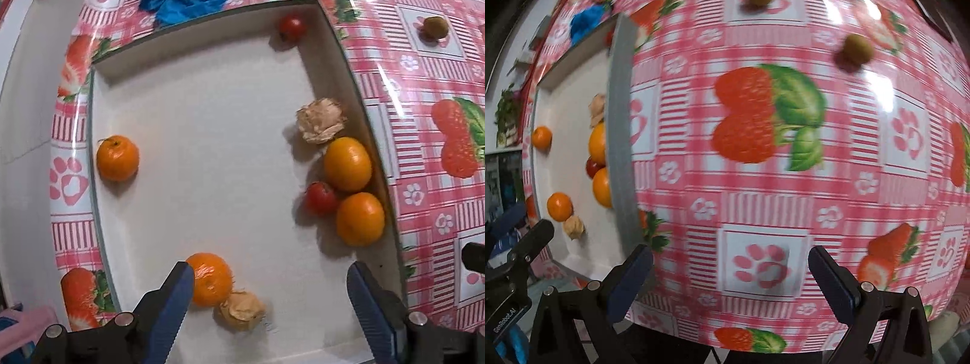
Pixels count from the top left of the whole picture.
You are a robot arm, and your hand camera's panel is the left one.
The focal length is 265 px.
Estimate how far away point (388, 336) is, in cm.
6.6
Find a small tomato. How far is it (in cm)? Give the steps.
Position in the image: (320, 198)
Edges: (307, 187), (333, 212)
Size in the image = √((333 − 307)² + (212 − 187)²) = 36 px
Physical size ≈ 2.5 cm
Depth = focal length × physical size / size in the image = 265 × 2.5 / 36 = 18.4 cm
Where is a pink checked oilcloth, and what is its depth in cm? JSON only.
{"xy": [426, 120], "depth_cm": 19.7}
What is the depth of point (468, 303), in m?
0.186
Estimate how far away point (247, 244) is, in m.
0.194
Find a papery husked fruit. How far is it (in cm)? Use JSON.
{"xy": [241, 311], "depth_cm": 16.8}
